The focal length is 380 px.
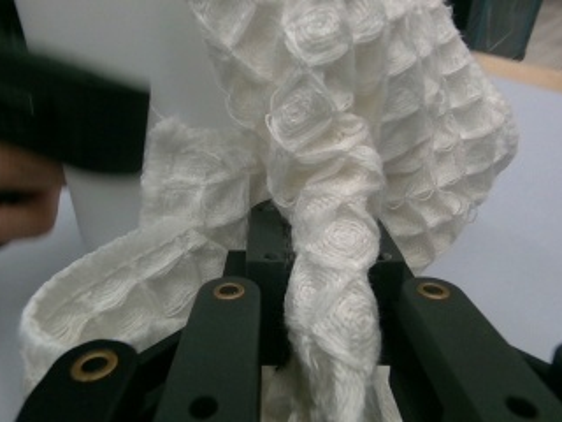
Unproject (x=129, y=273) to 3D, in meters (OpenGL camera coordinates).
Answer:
(-0.040, -0.017, -0.101)

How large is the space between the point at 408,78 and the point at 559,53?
8.069 ft

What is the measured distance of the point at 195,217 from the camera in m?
0.112

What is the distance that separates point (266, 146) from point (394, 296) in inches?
1.79

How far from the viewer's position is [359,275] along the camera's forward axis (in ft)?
0.240

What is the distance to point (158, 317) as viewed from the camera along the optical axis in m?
0.104

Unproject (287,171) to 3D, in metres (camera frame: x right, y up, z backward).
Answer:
(0.001, 0.009, -0.086)

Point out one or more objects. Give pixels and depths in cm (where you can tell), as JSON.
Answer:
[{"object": "cup", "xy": [106, 43]}, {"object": "twisted cloth", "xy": [346, 148], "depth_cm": 8.3}]

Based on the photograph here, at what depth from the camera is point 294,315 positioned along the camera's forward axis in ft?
0.243

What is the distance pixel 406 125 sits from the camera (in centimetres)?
10.5

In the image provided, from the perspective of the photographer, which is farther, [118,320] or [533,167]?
[533,167]

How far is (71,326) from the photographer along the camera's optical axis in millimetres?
88

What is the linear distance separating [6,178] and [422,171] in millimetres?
152

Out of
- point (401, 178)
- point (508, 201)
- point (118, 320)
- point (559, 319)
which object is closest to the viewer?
point (118, 320)

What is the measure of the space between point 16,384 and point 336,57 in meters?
0.230

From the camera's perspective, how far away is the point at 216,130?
10.4 centimetres

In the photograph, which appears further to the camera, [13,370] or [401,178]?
[13,370]

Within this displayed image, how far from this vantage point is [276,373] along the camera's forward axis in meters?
0.083
